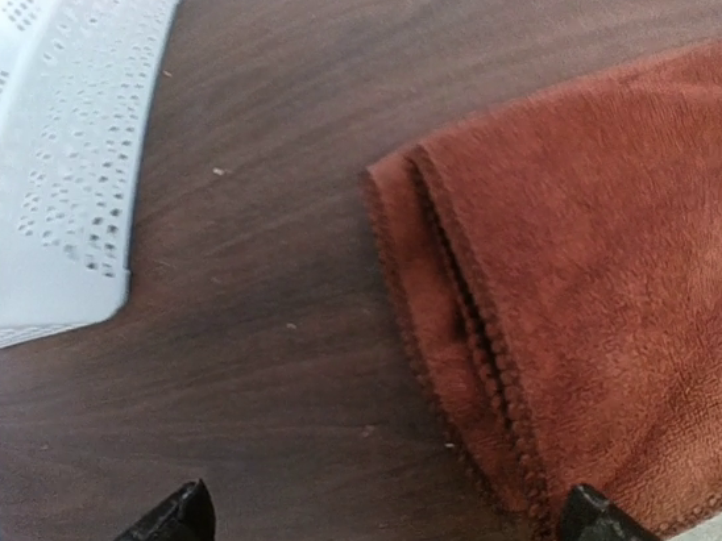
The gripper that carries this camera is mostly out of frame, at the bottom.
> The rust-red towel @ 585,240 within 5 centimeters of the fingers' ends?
No
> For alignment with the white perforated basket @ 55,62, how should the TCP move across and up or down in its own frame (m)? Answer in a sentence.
The alignment correction needed for the white perforated basket @ 55,62 in the gripper's own frame is 0.141 meters left and 0.117 meters up.
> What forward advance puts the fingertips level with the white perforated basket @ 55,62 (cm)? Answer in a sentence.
The forward distance from the fingertips along the gripper's axis to the white perforated basket @ 55,62 is 10.0 centimeters.
